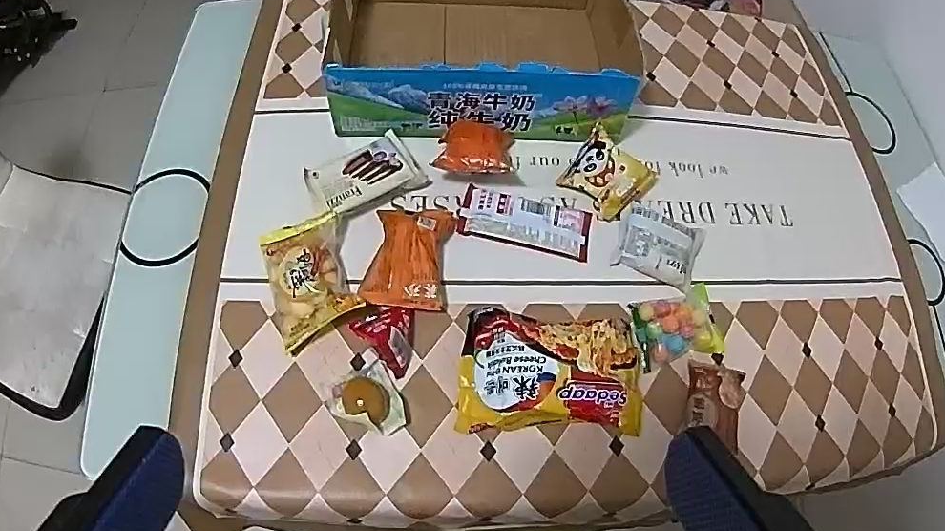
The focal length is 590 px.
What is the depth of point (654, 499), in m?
0.464
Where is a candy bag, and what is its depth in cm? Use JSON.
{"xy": [674, 329], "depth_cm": 51.1}
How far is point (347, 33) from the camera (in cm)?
67.2
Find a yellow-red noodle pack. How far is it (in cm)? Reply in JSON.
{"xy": [548, 374], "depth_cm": 47.7}
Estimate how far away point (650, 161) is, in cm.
62.4
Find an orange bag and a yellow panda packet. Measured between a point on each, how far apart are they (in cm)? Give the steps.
Orange bag: at (404, 260), depth ≈ 54.4 cm
Yellow panda packet: at (605, 171), depth ≈ 58.5 cm
Offset in the image plane ≈ 22.6 cm
Depth offset = 58.5 - 54.4 = 4.1 cm
Distance = √(offset in the image plane² + depth offset²) = √(22.6² + 4.1²) = 23.0 cm
